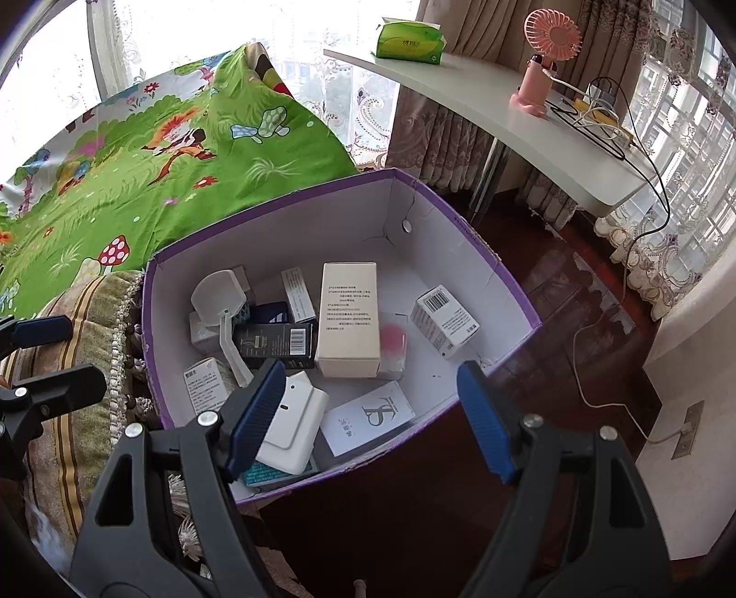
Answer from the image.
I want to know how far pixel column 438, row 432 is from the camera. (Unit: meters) 0.796 meters.
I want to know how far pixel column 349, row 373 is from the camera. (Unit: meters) 0.240 meters.
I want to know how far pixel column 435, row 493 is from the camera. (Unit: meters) 0.682 meters.
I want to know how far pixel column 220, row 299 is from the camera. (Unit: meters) 0.258 meters.
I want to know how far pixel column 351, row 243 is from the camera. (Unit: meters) 0.385 meters.
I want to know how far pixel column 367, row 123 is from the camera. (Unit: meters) 0.910 meters.
